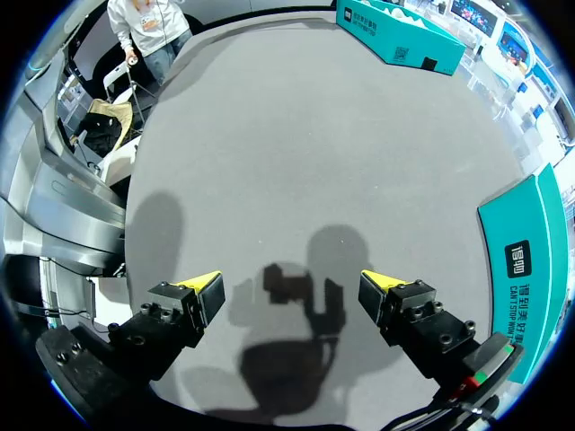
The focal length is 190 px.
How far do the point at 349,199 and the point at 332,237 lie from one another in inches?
2.12

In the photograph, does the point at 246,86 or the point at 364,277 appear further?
the point at 246,86

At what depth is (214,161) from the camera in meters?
0.270

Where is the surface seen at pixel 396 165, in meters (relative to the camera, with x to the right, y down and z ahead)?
(0.155, -0.061, 0.246)

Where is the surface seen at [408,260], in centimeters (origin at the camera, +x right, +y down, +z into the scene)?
(14.9, 6.9, 20.4)

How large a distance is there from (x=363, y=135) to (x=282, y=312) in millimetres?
274

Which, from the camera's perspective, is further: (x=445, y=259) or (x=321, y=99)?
(x=321, y=99)

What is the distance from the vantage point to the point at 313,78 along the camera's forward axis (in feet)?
1.052

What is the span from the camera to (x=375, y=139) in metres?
0.263

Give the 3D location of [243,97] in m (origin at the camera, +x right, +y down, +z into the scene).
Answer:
(-0.093, -0.209, 0.314)

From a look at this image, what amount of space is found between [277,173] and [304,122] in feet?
0.330

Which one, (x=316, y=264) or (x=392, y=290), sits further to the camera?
(x=316, y=264)

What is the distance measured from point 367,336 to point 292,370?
10.1 cm

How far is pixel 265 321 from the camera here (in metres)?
0.194

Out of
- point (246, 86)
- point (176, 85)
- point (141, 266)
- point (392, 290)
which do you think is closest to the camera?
point (392, 290)

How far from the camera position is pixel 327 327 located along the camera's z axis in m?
0.188

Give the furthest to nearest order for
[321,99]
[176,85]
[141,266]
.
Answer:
[176,85]
[321,99]
[141,266]

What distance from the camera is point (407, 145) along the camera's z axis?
257mm

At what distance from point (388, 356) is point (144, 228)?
1.337 feet

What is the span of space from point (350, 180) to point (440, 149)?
0.650 ft

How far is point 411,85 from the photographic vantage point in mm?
309

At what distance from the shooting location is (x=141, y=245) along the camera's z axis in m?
0.234

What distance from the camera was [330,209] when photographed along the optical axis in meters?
0.234
